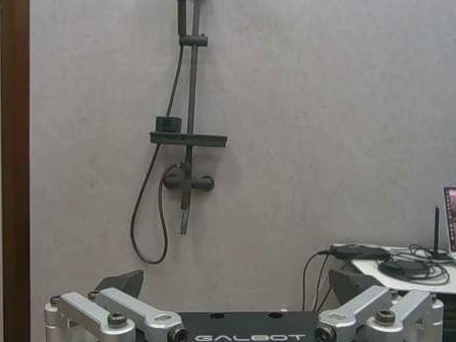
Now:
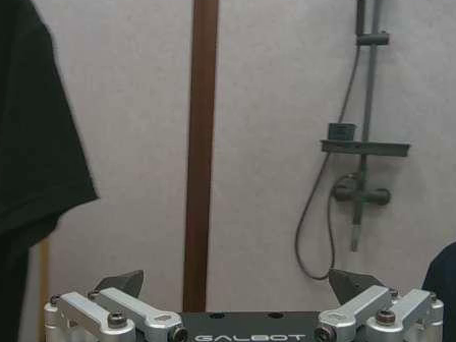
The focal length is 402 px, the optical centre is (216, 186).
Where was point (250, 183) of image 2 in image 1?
[84, 175]
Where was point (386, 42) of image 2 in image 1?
[205, 44]
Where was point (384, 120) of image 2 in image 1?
[205, 114]
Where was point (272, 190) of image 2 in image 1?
[106, 181]
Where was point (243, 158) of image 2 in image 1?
[75, 150]
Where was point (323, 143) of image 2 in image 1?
[152, 135]
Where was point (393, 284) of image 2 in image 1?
[219, 260]
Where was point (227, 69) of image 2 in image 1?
[55, 59]
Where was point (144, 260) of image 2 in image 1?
out of view
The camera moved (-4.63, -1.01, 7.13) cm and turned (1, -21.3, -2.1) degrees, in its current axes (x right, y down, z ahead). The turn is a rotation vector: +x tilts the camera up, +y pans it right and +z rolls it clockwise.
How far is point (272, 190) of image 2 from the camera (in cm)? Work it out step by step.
Match in image 1: (106, 181)
Lens distortion: small
Without the rotation = (106, 181) rotated by (-1, 21.3, 2.1) degrees = (258, 187)
Shift in x = 258 − 272 = -14 px
Pixels from centre = 258 − 216 = 42 px
Depth = (focal length × move right − pixels from centre × move ahead) / shift = (402 × (-4.63) − 42 × 7.13) / (-14) = (-1861.26 − 299.46) / (-14) = -2160.72 / (-14) = 154.3 cm
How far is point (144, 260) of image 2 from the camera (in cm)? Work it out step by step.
Match in image 1: out of view, so can't triangulate
Depth by eye ≈ 176.8 cm
